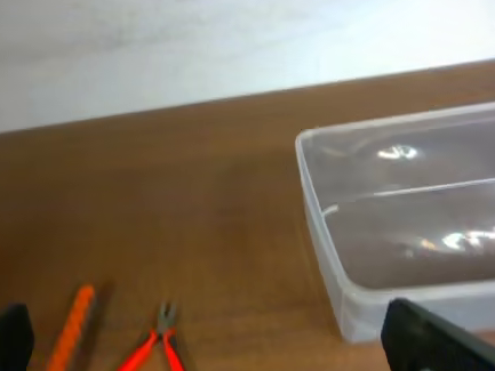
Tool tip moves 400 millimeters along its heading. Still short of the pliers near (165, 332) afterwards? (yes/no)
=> No.
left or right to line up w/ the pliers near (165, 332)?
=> Left.
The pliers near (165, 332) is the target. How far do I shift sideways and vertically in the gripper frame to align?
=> Left 42 millimeters; down 196 millimeters.
